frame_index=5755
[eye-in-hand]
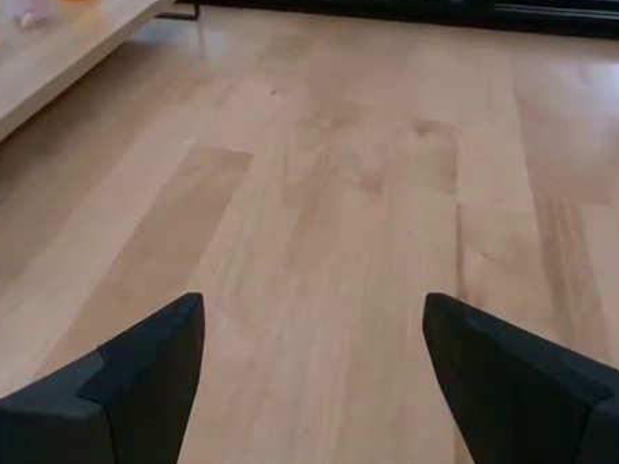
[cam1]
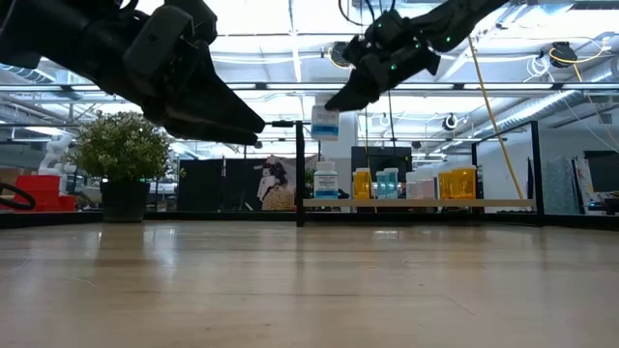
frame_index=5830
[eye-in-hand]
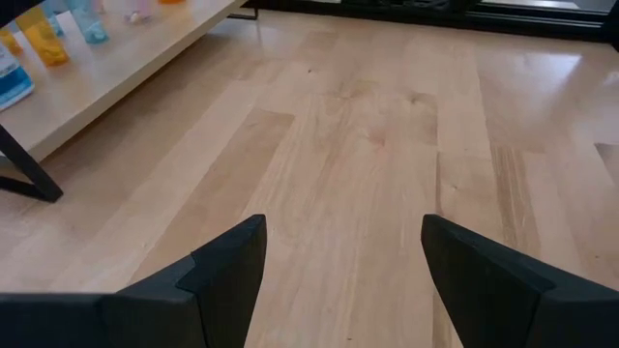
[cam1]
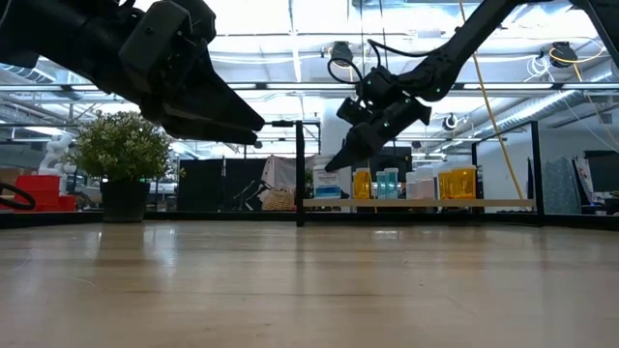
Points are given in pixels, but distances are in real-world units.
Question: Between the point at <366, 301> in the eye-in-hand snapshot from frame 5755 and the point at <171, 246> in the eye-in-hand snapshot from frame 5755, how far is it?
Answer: Roughly 5 in.

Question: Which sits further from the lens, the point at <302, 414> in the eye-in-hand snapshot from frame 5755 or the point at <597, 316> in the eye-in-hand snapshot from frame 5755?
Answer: The point at <597, 316> in the eye-in-hand snapshot from frame 5755 is the farther one.

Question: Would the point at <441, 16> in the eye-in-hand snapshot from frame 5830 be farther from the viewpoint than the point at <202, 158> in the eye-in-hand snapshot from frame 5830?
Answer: Yep.

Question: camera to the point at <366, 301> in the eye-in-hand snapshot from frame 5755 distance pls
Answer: About 9 in from the camera.

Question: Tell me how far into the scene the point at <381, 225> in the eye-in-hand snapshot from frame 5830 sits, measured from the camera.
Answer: Close to 9 in.

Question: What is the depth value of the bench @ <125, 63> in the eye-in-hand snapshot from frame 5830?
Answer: Its depth is about 12 in.

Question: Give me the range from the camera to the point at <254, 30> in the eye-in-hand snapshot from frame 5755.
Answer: That's 19 in.

